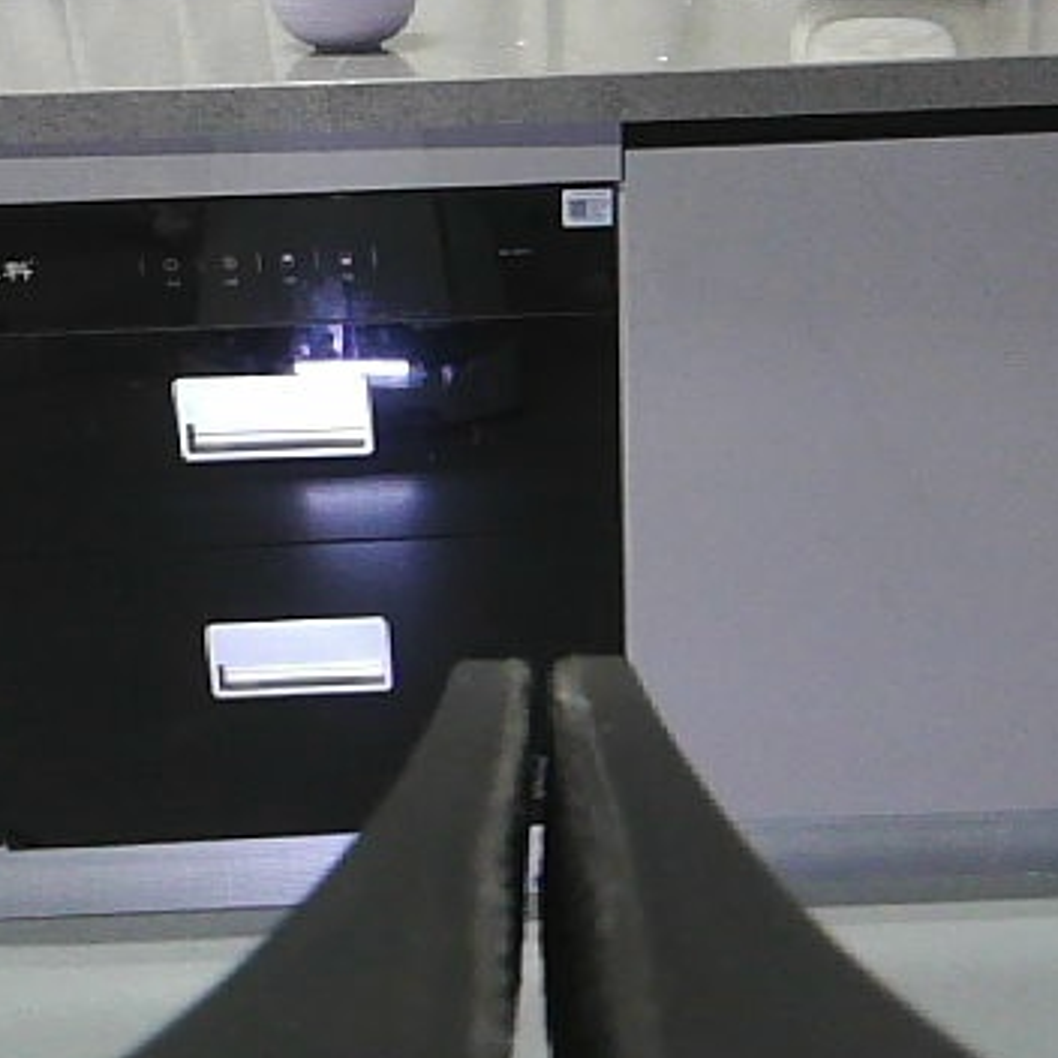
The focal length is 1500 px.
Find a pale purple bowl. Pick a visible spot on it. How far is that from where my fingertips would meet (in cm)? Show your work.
Where the fingertips would meet: at (546, 777), depth ≈ 12.0 cm
Pale purple bowl: at (344, 10), depth ≈ 123.0 cm
Forward = object depth - fingertip depth = 123.0 - 12.0 = 111.0 cm
Right of the fingertips ≈ -16.4 cm
Down from the fingertips ≈ -35.1 cm
Total distance = √(forward² + right² + down²) = √(111.0² + (-16.4)² + (-35.1)²) = 117.6 cm
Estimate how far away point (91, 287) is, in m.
1.22
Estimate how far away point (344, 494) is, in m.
1.29
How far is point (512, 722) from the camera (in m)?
0.10
